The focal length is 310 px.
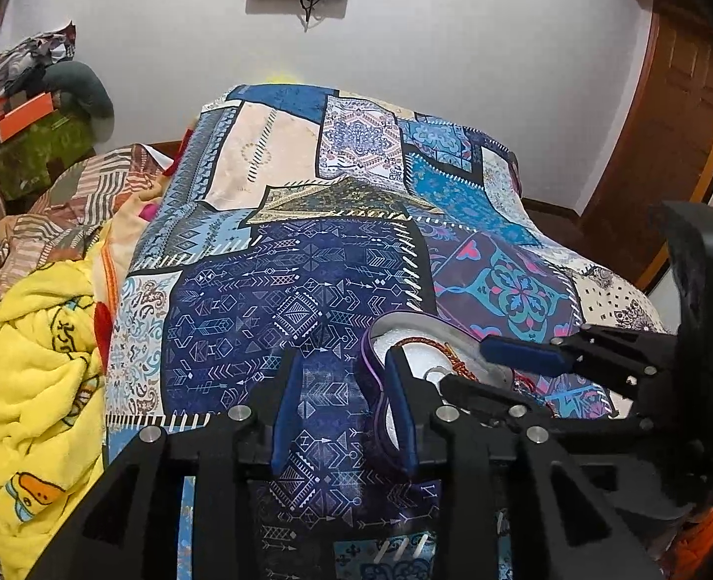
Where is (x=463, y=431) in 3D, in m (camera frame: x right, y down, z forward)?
(0.030, 0.039, 0.074)

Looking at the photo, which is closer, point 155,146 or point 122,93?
point 155,146

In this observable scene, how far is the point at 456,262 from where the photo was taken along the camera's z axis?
26.4 centimetres

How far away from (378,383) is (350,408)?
2.6 centimetres

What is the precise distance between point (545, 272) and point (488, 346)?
19.9cm

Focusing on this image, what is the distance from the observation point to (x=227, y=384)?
0.173 metres

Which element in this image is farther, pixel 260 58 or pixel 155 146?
pixel 260 58

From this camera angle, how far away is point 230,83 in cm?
102.8

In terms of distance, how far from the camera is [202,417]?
16.9cm

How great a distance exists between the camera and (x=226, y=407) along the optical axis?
0.550ft

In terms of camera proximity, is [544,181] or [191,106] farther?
[544,181]

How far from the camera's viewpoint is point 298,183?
435 millimetres

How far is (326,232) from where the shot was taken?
255mm

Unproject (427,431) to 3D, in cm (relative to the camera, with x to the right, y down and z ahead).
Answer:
(2.0, 4.1, 7.9)

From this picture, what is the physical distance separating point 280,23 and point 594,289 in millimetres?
1381

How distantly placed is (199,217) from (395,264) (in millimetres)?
228

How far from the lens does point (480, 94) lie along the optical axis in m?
1.205

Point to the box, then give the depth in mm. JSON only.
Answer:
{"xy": [396, 324], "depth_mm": 186}
